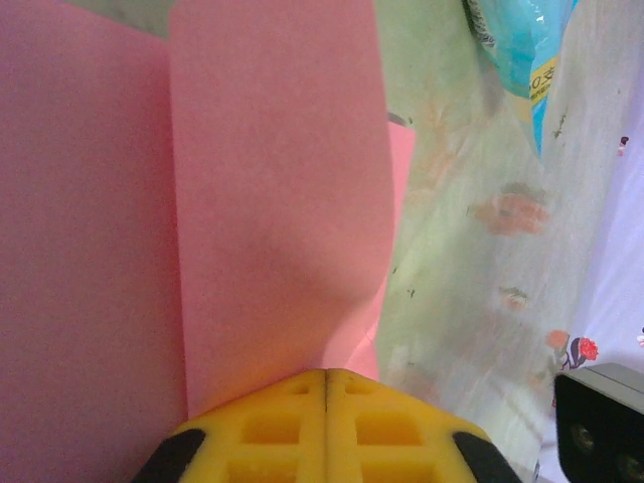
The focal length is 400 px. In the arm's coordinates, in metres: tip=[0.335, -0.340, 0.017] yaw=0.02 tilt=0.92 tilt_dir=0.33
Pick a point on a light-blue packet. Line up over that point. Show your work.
Light-blue packet: pixel (519, 32)
Going straight down, the gripper lands at: (326, 364)
Gap right in the picture ~ 0.060 m
Gap up in the picture ~ 0.081 m
Picture right, in the arm's axes = (cos(yaw), sin(yaw)) = (cos(0.02), sin(0.02)) = (1.000, 0.020)
Picture up, in the arm's axes = (-sin(yaw), cos(yaw)) = (-0.020, 1.000)
Move = gap right * picture right + gap up * picture up = 0.060 * (1.000, 0.020) + 0.081 * (-0.020, 1.000) = (0.058, 0.082) m
New position = tip + move = (0.335, -0.340) + (0.058, 0.082) = (0.393, -0.258) m
Distance to move = sqrt(0.058**2 + 0.082**2) = 0.100 m
Lined up already (within 0.02 m)? 0.100 >= 0.02, so no
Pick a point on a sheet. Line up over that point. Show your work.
Sheet: pixel (499, 223)
Going straight down, the gripper lands at: (326, 364)
Gap right in the picture ~ 0.126 m
Gap up in the picture ~ 0.013 m
Picture right, in the arm's axes = (cos(yaw), sin(yaw)) = (cos(0.02), sin(0.02)) = (1.000, 0.020)
Picture up, in the arm's axes = (-sin(yaw), cos(yaw)) = (-0.020, 1.000)
Move = gap right * picture right + gap up * picture up = 0.126 * (1.000, 0.020) + 0.013 * (-0.020, 1.000) = (0.126, 0.016) m
New position = tip + move = (0.335, -0.340) + (0.126, 0.016) = (0.461, -0.324) m
Distance to move = sqrt(0.126**2 + 0.016**2) = 0.127 m
Lined up already (within 0.02 m)? 0.127 >= 0.02, so no
